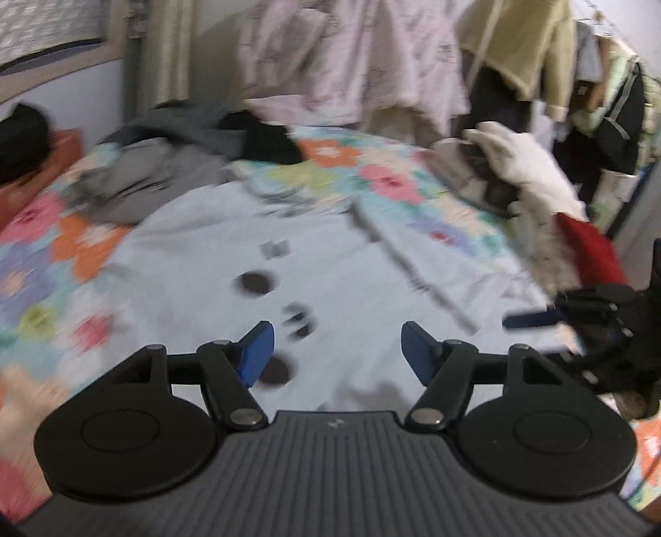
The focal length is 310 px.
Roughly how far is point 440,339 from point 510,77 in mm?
1196

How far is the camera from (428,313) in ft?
1.39

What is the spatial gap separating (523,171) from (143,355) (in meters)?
0.83

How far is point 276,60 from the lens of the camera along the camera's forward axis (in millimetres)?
950

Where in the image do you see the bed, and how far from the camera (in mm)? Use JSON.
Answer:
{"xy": [372, 174], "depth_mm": 718}

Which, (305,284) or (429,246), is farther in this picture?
(429,246)

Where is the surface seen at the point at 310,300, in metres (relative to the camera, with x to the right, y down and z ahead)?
(-0.030, 0.056, 0.392)

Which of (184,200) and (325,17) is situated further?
(325,17)

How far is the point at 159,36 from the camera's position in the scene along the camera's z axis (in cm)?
80.9

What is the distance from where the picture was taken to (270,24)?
0.89 metres

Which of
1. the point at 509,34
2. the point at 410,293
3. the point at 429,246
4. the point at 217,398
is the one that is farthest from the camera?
the point at 509,34

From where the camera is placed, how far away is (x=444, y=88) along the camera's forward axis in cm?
103.9

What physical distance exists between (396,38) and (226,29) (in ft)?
2.80

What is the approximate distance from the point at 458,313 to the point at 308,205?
31.8 centimetres

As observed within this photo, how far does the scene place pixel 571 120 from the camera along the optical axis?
3.782ft

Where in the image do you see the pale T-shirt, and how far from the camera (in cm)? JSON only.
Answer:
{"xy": [331, 256], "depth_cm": 46.4}

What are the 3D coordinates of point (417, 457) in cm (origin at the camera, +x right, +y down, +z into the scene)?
(1.6, 3.9, 5.0)

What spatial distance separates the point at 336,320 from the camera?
0.38 meters

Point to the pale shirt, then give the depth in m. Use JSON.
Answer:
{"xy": [199, 230], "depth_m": 0.420}

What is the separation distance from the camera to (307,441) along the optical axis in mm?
55
